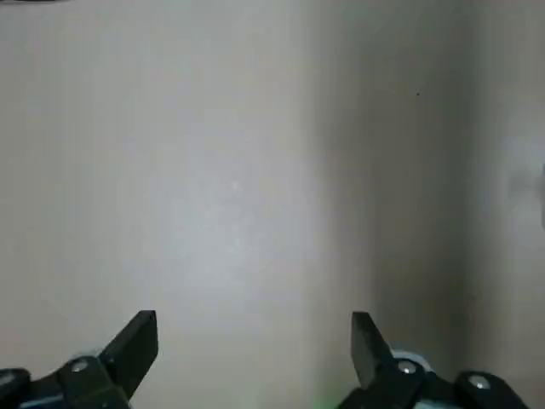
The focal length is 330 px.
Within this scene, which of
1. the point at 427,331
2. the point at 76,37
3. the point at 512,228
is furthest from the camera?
the point at 427,331

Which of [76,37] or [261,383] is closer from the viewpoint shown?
[76,37]

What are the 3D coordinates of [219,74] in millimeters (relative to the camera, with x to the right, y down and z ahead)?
(-92, -226, 553)

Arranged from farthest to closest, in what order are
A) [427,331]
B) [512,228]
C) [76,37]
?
[427,331]
[512,228]
[76,37]

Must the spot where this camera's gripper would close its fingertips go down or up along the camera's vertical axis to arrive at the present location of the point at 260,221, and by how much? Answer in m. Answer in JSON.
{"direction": "up", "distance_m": 0.029}

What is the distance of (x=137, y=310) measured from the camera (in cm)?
64.3

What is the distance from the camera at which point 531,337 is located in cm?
64.0

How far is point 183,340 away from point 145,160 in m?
0.357

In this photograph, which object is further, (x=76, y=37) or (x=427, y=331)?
(x=427, y=331)

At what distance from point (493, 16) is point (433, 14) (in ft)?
0.313

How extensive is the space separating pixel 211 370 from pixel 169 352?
3.61 inches

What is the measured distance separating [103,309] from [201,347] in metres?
0.206

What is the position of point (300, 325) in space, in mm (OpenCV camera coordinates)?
(51, 228, 644)

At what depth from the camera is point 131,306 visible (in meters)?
0.641

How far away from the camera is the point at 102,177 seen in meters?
0.591

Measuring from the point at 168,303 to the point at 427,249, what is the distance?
0.503m

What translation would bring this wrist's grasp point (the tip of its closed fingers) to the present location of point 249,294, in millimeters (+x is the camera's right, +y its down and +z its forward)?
(-38, 112, 476)

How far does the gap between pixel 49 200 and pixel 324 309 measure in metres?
0.550

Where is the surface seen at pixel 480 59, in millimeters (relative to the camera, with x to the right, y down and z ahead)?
(343, -249, 543)

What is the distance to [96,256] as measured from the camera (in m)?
0.622

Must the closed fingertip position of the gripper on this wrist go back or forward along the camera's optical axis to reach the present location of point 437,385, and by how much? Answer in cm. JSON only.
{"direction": "back", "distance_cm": 6.1}

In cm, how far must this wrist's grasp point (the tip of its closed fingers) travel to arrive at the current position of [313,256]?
46.7

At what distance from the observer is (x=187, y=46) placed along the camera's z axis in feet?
1.788

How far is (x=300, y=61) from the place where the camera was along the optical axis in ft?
1.795

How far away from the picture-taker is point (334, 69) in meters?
0.549

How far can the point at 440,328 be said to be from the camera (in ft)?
2.098
